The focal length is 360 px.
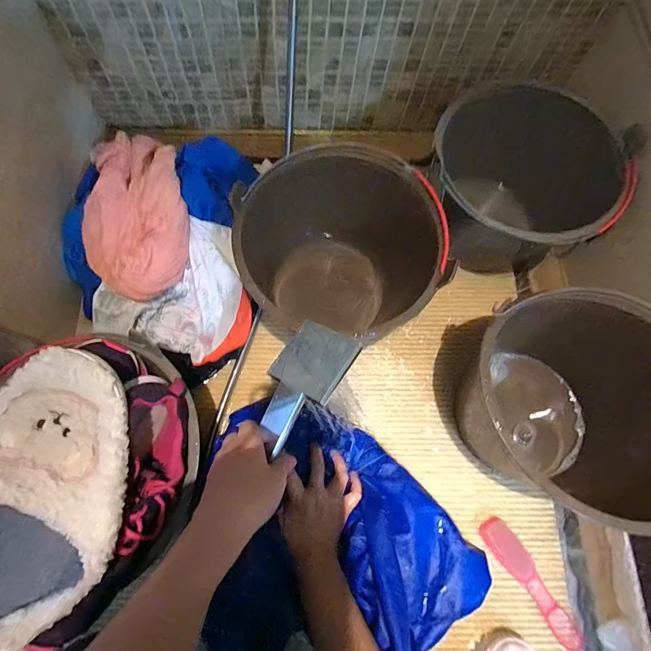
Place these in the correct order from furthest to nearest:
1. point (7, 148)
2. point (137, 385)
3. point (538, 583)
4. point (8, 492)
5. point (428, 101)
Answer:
1. point (428, 101)
2. point (538, 583)
3. point (7, 148)
4. point (137, 385)
5. point (8, 492)

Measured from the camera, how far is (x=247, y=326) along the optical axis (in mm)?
594

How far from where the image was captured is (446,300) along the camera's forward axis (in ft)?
2.169

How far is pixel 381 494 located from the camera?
1.638 feet

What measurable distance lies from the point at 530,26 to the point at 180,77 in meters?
0.587

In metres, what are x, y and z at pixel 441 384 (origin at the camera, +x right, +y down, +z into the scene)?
(0.186, 0.100, 0.609)

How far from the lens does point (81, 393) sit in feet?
1.048

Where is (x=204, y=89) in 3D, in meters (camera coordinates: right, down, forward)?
(-0.228, -0.433, 0.678)

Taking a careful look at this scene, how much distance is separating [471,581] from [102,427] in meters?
0.484

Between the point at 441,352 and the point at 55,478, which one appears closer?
the point at 55,478

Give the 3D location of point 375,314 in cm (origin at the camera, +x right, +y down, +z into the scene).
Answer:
(8.1, -1.5, 64.1)

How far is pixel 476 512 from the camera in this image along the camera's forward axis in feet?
1.809

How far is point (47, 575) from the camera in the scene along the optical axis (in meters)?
0.280

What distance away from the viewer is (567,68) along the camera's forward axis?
0.687 meters

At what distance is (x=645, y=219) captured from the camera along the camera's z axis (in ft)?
1.836

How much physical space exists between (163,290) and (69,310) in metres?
0.201

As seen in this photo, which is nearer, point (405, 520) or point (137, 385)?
point (137, 385)

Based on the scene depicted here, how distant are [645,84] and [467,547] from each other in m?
0.682

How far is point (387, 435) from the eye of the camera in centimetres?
58.4

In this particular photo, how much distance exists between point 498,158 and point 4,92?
29.13 inches

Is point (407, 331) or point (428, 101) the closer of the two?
point (407, 331)

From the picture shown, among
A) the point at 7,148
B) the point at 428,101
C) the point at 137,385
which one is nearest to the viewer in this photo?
the point at 137,385

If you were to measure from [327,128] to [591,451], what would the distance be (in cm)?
75.1
